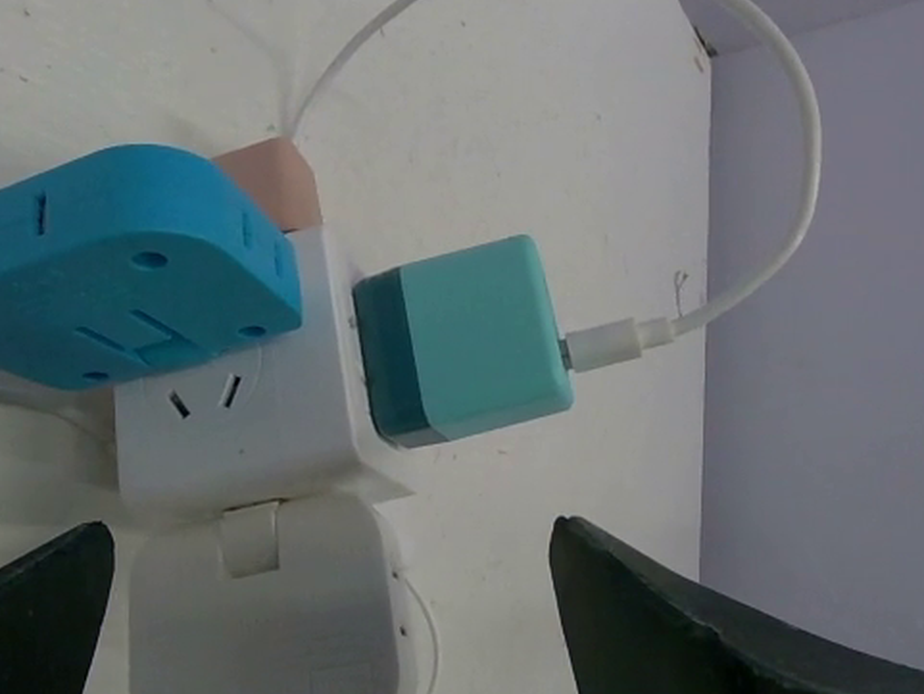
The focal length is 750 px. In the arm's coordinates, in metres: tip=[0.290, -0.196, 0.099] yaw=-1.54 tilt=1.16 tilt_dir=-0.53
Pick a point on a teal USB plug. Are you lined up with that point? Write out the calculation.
Teal USB plug: pixel (458, 327)
Where the gripper would land if lowered vertically: (199, 519)
Offset right in the image ≈ 0.032 m
Offset up in the image ≈ 0.044 m
Image right, in the arm's axes = (cos(yaw), sin(yaw)) = (cos(-1.54), sin(-1.54)) = (0.031, -1.000)
Image up, in the arm's axes = (-sin(yaw), cos(yaw)) = (1.000, 0.031)
Move = offset right * image right + offset up * image up = 0.032 * (0.031, -1.000) + 0.044 * (1.000, 0.031) = (0.045, -0.031) m
Target = tip + move = (0.290, -0.196) + (0.045, -0.031) = (0.335, -0.227) m
Length of the move = sqrt(0.045^2 + (-0.031)^2) = 0.055 m
Lined up (within 0.02 m)? 0.055 >= 0.02, so no
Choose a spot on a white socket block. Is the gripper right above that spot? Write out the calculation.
White socket block: pixel (269, 421)
Where the gripper would land if lowered vertically: (199, 519)
Offset right in the image ≈ 0.002 m
Offset up in the image ≈ 0.022 m
Image right, in the arm's axes = (cos(yaw), sin(yaw)) = (cos(-1.54), sin(-1.54)) = (0.031, -1.000)
Image up, in the arm's axes = (-sin(yaw), cos(yaw)) = (1.000, 0.031)
Move = offset right * image right + offset up * image up = 0.002 * (0.031, -1.000) + 0.022 * (1.000, 0.031) = (0.022, -0.001) m
Target = tip + move = (0.290, -0.196) + (0.022, -0.001) = (0.312, -0.197) m
Length of the move = sqrt(0.022^2 + (-0.001)^2) = 0.022 m
Lined up (within 0.02 m)? 0.022 >= 0.02, so no
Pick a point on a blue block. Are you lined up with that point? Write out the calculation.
Blue block: pixel (123, 264)
Where the gripper would land if lowered vertically: (199, 519)
Offset right in the image ≈ -0.043 m
Offset up in the image ≈ 0.046 m
Image right, in the arm's axes = (cos(yaw), sin(yaw)) = (cos(-1.54), sin(-1.54)) = (0.031, -1.000)
Image up, in the arm's axes = (-sin(yaw), cos(yaw)) = (1.000, 0.031)
Move = offset right * image right + offset up * image up = -0.043 * (0.031, -1.000) + 0.046 * (1.000, 0.031) = (0.045, 0.044) m
Target = tip + move = (0.290, -0.196) + (0.045, 0.044) = (0.335, -0.152) m
Length of the move = sqrt(0.045^2 + 0.044^2) = 0.063 m
Lined up (within 0.02 m)? 0.063 >= 0.02, so no
